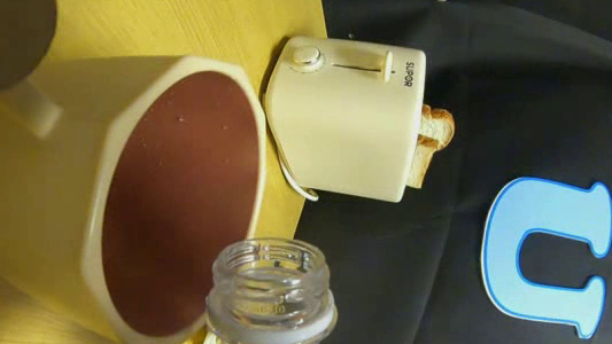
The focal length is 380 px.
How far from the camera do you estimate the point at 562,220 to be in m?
0.59

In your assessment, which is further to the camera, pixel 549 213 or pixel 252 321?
pixel 549 213

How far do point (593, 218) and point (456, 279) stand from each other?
13.33 inches

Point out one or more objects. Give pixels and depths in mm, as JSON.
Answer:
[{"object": "toaster", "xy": [347, 117], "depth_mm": 359}, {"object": "cup", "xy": [83, 182], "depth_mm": 51}]

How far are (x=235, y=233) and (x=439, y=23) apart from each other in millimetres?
1033

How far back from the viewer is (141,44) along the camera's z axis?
0.667ft

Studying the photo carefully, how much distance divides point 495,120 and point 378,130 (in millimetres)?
498

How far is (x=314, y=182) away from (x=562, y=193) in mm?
509

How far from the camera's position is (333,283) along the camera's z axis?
0.59 meters

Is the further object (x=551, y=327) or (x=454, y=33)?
(x=454, y=33)

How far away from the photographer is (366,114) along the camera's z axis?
35.2 cm

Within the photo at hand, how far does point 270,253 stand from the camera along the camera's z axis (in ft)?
0.32

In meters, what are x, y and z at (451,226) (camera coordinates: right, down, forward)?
(0.256, 0.103, 0.616)

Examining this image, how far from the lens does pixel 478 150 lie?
26.99 inches

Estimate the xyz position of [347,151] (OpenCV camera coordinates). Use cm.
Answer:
(4.4, -2.5, 39.9)

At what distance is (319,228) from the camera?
25.22 inches

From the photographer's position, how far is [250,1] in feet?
1.09

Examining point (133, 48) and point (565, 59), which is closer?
point (133, 48)
